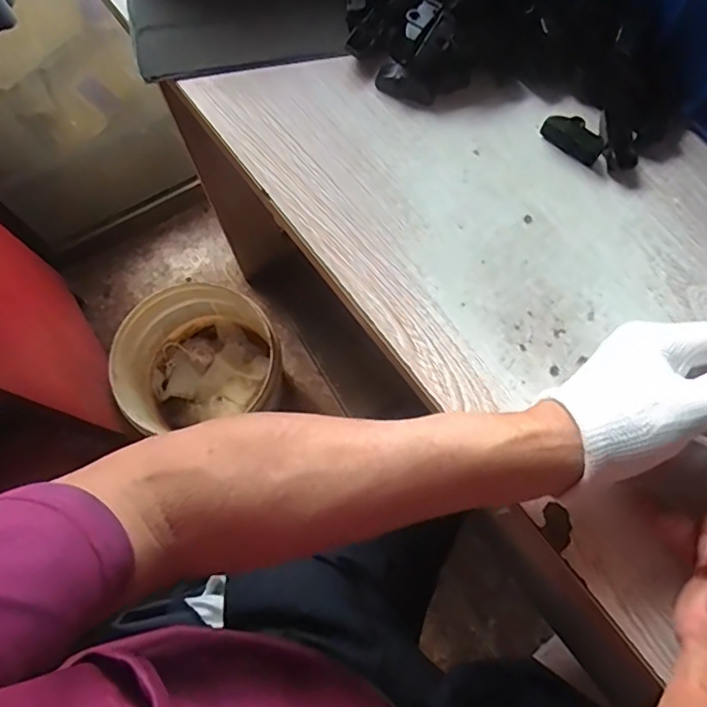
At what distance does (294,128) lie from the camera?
0.427m

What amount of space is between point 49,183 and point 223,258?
398 millimetres

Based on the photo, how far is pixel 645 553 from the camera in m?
0.345

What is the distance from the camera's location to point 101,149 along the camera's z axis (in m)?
1.242

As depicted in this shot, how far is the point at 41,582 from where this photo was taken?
0.805ft

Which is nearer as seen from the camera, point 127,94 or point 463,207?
point 463,207

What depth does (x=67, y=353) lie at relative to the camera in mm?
1122

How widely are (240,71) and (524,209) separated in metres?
0.244

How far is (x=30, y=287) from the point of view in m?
1.083

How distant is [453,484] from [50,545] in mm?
194

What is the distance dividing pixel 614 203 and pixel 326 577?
370 mm

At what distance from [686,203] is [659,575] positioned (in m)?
0.260

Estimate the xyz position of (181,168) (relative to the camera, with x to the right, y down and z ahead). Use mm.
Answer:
(-409, -442, 1362)

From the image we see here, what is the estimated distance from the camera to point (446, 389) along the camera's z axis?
0.374 meters

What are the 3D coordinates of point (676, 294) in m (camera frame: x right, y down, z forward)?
(0.225, -0.041, 0.391)

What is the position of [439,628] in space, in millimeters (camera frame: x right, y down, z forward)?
(155, 493, 1031)

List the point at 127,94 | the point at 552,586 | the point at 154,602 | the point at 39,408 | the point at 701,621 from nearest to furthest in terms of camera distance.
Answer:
the point at 701,621 < the point at 154,602 < the point at 39,408 < the point at 552,586 < the point at 127,94

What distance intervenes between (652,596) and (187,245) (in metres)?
1.118

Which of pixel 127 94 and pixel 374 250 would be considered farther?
pixel 127 94

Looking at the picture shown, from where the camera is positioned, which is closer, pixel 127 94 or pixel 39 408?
pixel 39 408

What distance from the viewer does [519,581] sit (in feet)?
3.382

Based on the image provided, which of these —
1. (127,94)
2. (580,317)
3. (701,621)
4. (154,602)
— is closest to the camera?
(701,621)

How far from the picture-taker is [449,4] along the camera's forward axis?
41.6 cm
